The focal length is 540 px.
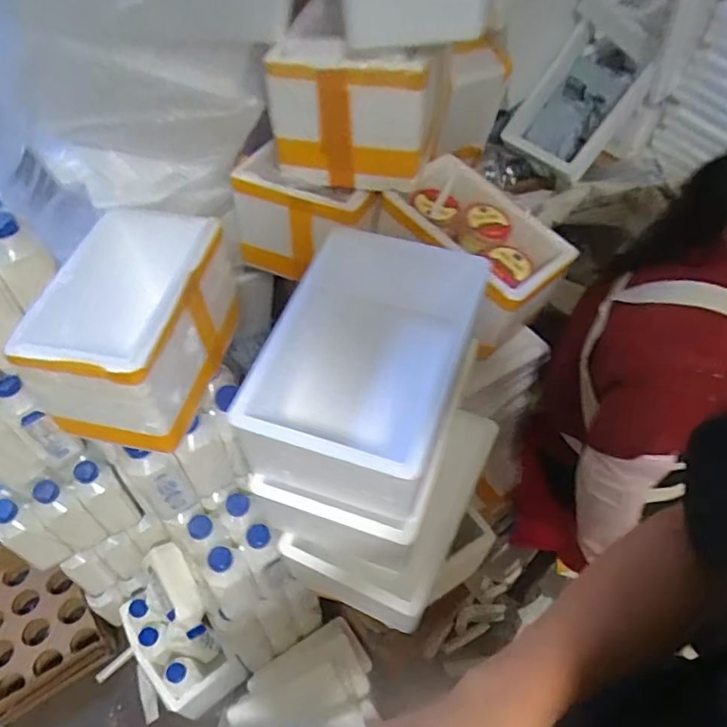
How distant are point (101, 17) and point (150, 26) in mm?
62

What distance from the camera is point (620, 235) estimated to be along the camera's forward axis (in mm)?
1310

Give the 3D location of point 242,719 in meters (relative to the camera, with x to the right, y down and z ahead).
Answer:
(-0.259, 0.765, 1.073)

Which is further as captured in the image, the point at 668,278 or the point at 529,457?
the point at 529,457

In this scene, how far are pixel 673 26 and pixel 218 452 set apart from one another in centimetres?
122.8

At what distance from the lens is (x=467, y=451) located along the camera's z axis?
2.739ft

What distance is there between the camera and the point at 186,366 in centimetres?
71.6

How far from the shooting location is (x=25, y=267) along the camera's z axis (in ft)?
2.466

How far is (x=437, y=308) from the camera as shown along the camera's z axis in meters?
0.817

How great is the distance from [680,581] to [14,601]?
4.900 feet

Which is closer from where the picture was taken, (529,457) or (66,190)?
(66,190)

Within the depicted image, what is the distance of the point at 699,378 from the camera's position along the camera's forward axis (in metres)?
0.717

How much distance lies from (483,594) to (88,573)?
3.069ft

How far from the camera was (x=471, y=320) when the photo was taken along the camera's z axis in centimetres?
81.5

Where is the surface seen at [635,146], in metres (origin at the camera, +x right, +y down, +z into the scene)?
(0.642, -0.502, 1.387)

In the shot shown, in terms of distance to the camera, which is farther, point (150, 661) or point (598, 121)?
point (598, 121)

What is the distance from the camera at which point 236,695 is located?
115.7 centimetres

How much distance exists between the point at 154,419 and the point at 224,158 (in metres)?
0.534

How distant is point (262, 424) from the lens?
1.975ft

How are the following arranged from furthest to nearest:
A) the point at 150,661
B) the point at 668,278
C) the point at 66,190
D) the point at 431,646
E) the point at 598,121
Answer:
the point at 598,121 > the point at 431,646 > the point at 150,661 > the point at 66,190 > the point at 668,278

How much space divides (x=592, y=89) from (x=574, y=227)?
14.68 inches

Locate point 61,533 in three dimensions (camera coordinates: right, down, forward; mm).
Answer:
(-550, 313, 945)

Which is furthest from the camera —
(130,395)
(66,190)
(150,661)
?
(150,661)
